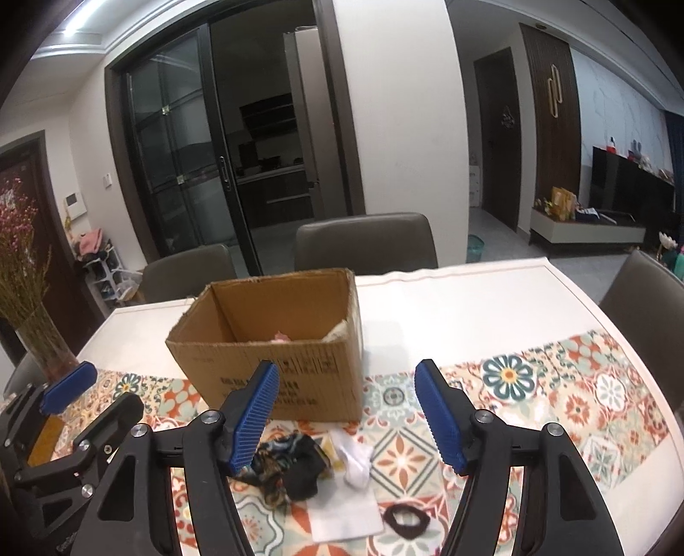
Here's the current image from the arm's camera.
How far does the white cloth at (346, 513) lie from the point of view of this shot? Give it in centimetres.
It's about 21.4cm away.

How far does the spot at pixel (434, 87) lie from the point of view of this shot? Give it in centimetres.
It's about 95.6cm away.

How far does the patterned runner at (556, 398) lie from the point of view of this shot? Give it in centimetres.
It's about 27.2cm away.

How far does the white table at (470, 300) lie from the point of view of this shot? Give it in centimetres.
It's about 49.6cm away.

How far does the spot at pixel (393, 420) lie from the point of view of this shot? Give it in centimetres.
It's about 31.6cm away.

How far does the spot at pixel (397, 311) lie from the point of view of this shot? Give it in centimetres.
It's about 50.3cm away.

